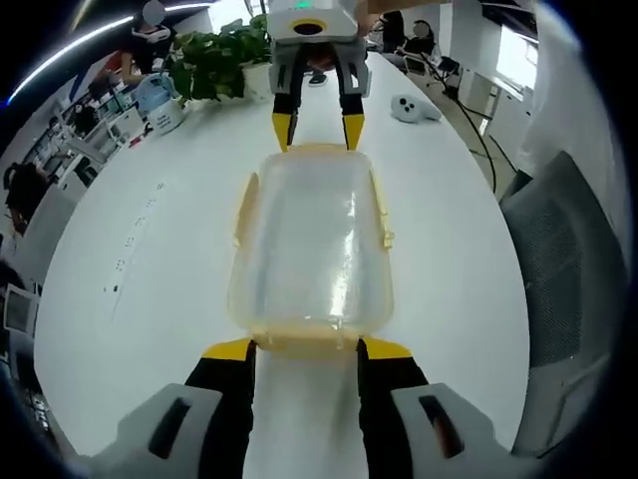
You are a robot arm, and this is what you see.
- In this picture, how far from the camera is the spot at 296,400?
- 14.7 cm
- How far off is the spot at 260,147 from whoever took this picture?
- 34.0 cm
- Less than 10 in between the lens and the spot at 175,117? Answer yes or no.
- No
